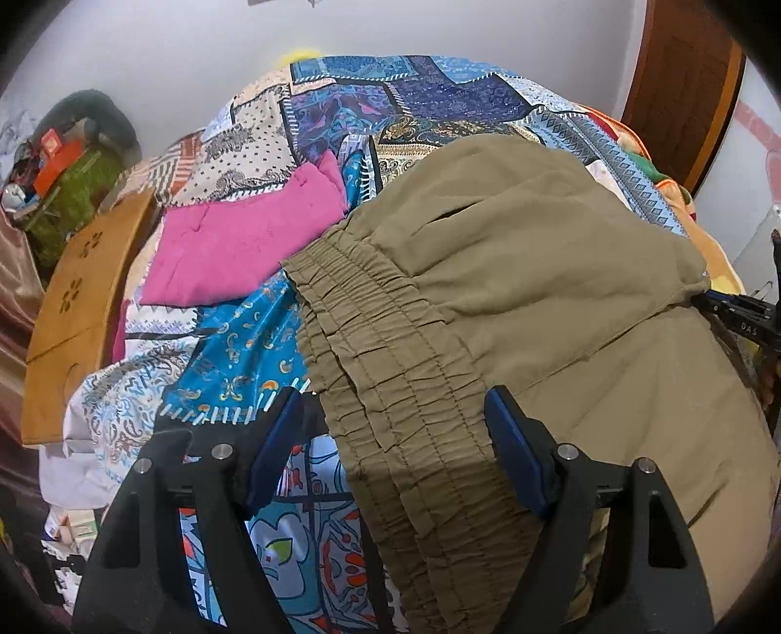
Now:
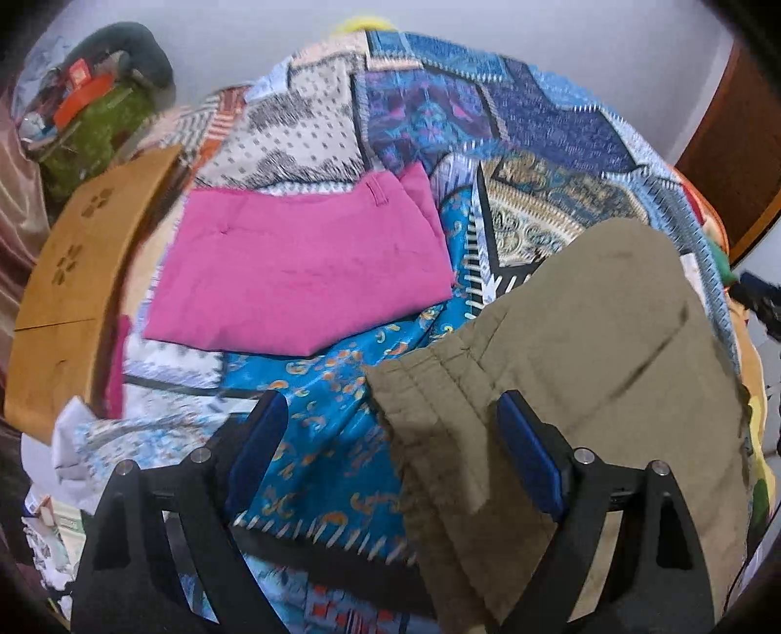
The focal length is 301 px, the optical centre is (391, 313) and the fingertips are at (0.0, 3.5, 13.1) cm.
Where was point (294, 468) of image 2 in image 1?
[239, 354]
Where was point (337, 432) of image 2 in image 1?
[272, 323]
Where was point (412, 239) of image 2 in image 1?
[322, 197]
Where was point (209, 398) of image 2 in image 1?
[188, 337]
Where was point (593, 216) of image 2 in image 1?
[454, 138]
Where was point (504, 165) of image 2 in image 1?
[387, 130]
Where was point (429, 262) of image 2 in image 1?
[332, 206]
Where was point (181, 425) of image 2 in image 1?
[166, 355]
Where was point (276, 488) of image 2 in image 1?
[227, 376]
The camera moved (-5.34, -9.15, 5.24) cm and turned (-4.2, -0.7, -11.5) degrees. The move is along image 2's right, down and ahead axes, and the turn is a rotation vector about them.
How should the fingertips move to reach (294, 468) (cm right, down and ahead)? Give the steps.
Match in image 1: (239, 354)
Lens distortion: too large to triangulate
Depth by eye ~ 14.5 cm
Right of the camera ~ -5.4 cm
Down from the camera ~ 8.7 cm
Offset = (right, down, depth) - fingertips = (-5.4, 8.7, 14.5) - (0.0, 3.5, 13.1) = (-5.4, 5.2, 1.4) cm
If I closed now, would that point be between the fingertips? no
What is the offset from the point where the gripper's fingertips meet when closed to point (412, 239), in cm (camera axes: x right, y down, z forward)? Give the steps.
Match in image 1: (322, 197)
Lens distortion: too large to triangulate
Depth by eye ~ 21.0 cm
Right of the camera = (x - centre x) * depth / focal length = (412 - 391) * 21.0 / 301 = 1.5 cm
Down from the camera = (y - centre y) * depth / focal length = (239 - 313) * 21.0 / 301 = -5.2 cm
Offset = (right, down, depth) - fingertips = (1.5, -5.2, 21.0) - (0.0, 3.5, 13.1) = (1.5, -8.7, 7.9) cm
If I closed now, would that point be between the fingertips? no
